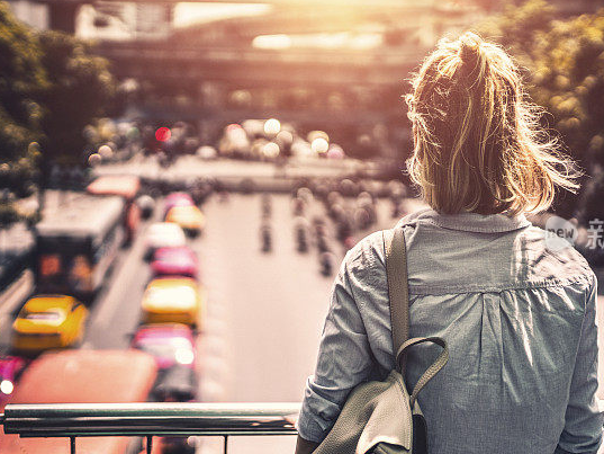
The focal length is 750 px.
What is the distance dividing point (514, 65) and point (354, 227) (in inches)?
1357

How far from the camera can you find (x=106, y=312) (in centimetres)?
2279

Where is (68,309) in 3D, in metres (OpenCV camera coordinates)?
(-5.73, 2.02, 18.65)

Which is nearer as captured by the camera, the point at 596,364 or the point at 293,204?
the point at 596,364

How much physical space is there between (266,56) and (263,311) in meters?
39.1

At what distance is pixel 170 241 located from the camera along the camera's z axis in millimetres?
29222

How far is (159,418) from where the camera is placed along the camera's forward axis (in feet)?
7.89

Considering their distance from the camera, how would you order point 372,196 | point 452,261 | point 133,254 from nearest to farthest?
point 452,261 → point 133,254 → point 372,196

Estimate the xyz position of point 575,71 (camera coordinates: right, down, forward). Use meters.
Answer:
(8.90, -5.06, 23.87)

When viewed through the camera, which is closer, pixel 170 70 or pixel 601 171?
pixel 601 171

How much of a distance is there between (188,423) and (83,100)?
33.0 m

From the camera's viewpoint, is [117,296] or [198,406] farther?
[117,296]

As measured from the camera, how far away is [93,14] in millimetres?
58004

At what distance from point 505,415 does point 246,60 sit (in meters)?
59.2

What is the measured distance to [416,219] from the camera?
5.31 feet

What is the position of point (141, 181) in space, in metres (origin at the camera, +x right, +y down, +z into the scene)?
(-10.90, -3.05, 51.42)

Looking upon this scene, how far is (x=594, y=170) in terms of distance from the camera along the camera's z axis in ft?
77.1

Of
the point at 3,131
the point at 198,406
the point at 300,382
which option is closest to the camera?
the point at 198,406

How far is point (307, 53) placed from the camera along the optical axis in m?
57.8

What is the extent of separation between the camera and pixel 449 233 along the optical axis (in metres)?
1.58

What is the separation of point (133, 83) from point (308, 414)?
6873 centimetres

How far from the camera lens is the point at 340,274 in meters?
1.57

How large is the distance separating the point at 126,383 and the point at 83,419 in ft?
34.4
